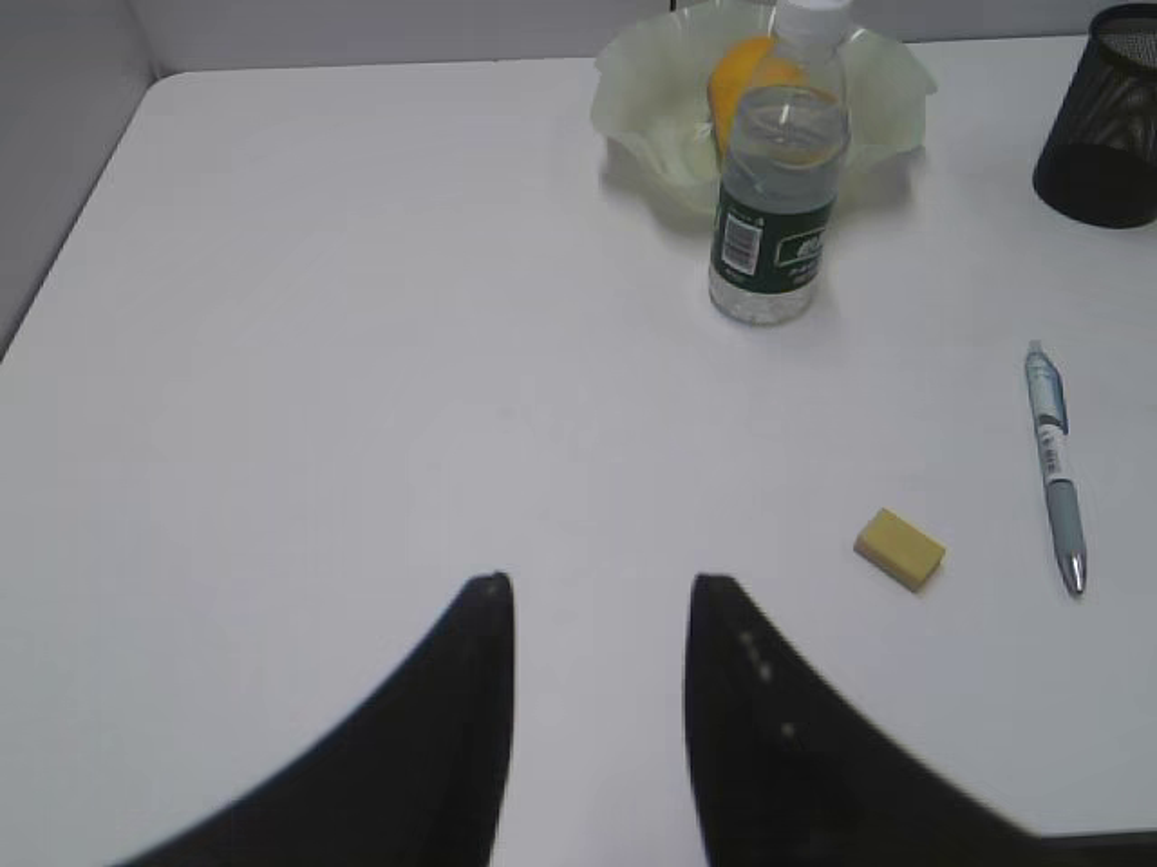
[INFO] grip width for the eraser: 0.9 inches
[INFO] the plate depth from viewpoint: 23.3 inches
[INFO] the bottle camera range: 16.8 inches
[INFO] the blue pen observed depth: 16.3 inches
